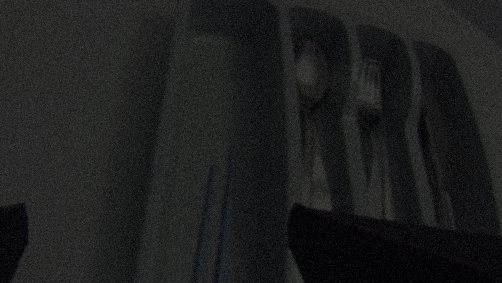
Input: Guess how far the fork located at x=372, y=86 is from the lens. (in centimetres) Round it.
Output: 40 cm
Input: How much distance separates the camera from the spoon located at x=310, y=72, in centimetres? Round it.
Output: 37 cm
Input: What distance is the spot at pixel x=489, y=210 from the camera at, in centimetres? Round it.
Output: 32 cm
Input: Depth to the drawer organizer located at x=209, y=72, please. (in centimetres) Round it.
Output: 36 cm
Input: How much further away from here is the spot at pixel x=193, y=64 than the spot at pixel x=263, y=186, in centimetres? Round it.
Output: 6 cm
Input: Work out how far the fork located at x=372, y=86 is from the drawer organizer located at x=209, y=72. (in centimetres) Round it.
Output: 16 cm
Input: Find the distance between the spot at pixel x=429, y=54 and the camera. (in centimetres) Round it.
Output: 41 cm
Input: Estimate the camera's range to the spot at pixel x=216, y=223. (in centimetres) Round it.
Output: 29 cm
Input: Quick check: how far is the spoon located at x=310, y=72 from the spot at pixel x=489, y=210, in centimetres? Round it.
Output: 20 cm
